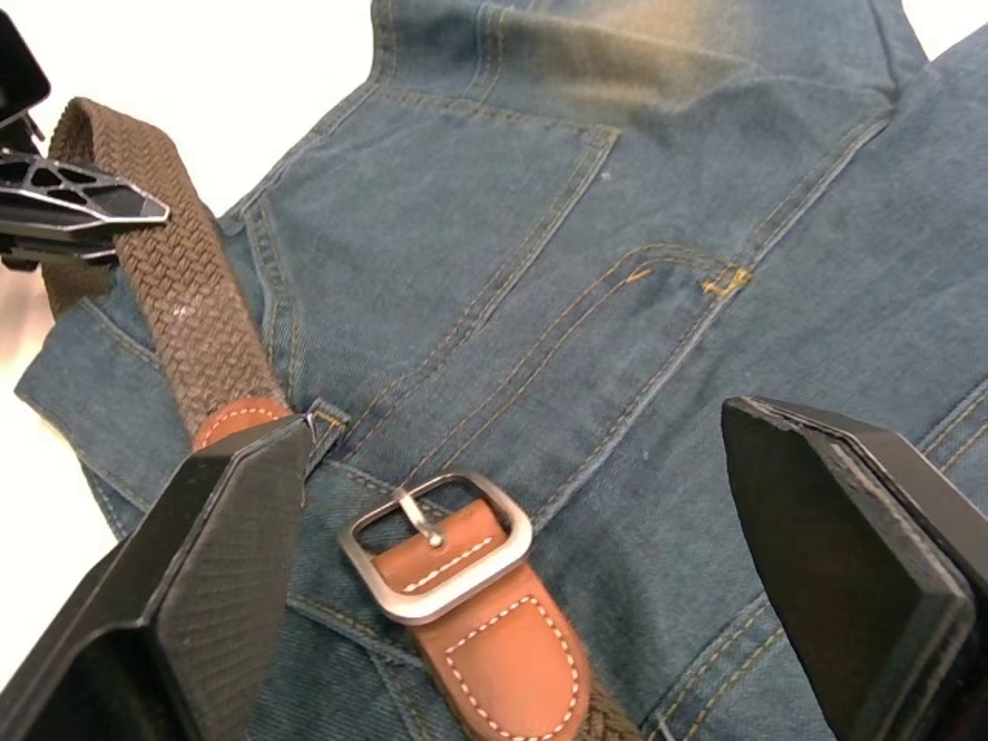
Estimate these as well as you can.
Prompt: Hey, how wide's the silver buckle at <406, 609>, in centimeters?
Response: 4.6 centimeters

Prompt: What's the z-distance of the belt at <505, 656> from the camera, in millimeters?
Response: 150 millimeters

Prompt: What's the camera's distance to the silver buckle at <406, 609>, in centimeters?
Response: 15.2 centimeters

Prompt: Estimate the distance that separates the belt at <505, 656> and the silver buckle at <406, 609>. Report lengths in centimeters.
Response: 2.7 centimeters

